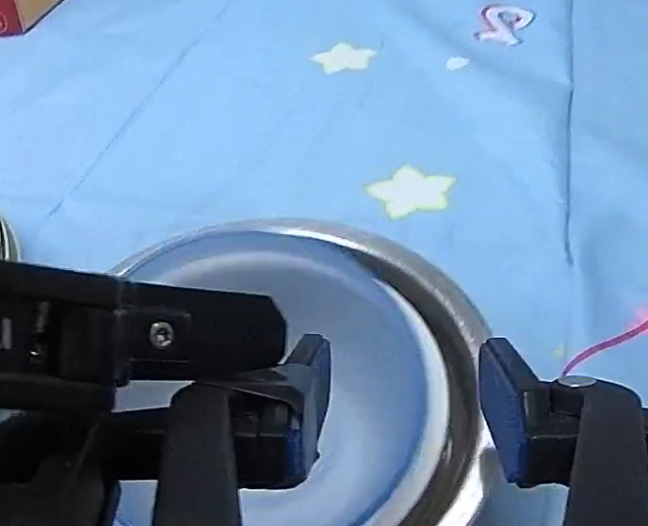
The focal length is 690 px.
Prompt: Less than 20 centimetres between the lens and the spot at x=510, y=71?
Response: no

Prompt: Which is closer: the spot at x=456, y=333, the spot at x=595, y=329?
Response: the spot at x=456, y=333

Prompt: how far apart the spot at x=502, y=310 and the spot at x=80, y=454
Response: ~20.4 centimetres

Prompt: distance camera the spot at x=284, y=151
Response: ~34.8 centimetres

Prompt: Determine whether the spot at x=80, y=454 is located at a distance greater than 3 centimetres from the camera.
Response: yes

